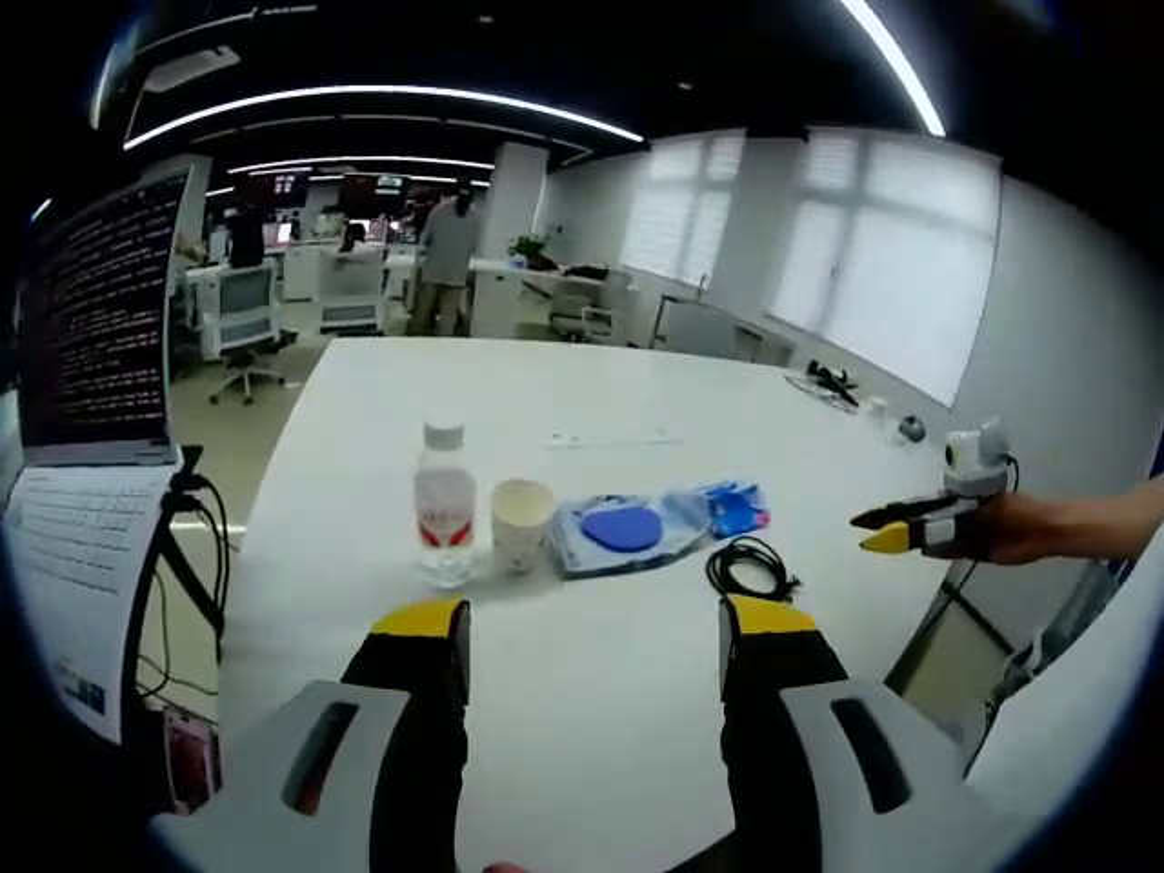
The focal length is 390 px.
**Of the paper cup seen at (522,504) and the bottle, which lies nearer to the camera?**
bottle

**Across, is the paper cup seen at (522,504) bigger than 3.8 centimetres? Answer yes or no.**
yes

